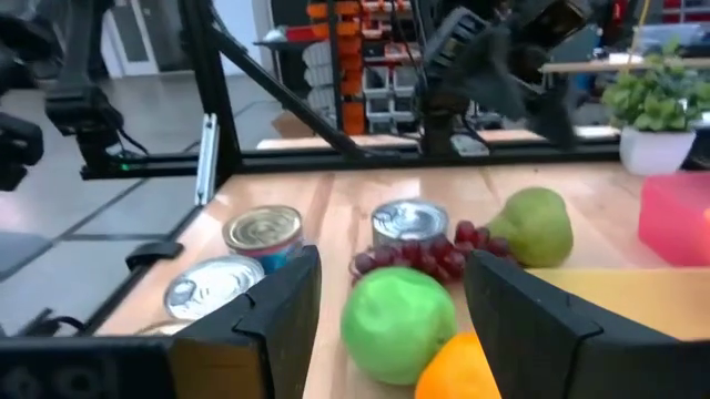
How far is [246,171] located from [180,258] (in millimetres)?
241

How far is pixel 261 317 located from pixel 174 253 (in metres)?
0.405

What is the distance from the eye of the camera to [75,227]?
2.104m

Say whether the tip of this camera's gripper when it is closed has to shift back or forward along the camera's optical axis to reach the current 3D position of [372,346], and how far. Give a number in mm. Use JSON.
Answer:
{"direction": "forward", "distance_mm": 122}

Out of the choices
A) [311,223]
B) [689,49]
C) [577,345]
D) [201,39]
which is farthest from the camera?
[689,49]

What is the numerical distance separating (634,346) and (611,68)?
2.267m

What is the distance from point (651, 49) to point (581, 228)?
2.218 metres

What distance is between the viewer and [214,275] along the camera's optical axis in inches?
13.01

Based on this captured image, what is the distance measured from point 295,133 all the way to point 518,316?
9.678 feet

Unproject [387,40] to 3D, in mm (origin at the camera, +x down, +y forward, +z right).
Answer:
(-1074, 2390, 204)

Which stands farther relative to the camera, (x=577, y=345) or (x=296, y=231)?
(x=296, y=231)

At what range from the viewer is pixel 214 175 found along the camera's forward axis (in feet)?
1.842

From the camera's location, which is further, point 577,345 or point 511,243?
point 511,243

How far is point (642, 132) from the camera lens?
0.494 meters

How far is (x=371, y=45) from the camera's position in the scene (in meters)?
2.452

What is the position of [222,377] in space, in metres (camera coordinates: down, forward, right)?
(0.023, 0.046, -0.017)

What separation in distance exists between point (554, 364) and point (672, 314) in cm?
27.9

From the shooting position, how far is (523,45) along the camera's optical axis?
0.341 m

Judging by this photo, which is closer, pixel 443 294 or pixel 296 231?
pixel 443 294

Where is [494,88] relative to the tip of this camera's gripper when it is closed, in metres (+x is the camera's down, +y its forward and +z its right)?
(-0.113, 0.189, 0.104)

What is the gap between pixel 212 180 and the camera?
0.557 meters

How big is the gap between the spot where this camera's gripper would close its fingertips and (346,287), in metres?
0.257

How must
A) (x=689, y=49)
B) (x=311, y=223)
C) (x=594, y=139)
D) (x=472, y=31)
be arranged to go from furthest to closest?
(x=689, y=49), (x=594, y=139), (x=311, y=223), (x=472, y=31)

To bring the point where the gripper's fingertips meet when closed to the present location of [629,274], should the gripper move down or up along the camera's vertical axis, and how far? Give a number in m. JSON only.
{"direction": "down", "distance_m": 0.034}

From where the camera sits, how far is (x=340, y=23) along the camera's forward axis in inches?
94.45

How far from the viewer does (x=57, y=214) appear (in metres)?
2.252

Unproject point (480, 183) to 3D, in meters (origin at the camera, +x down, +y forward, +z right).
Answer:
(-0.026, 0.542, 0.187)
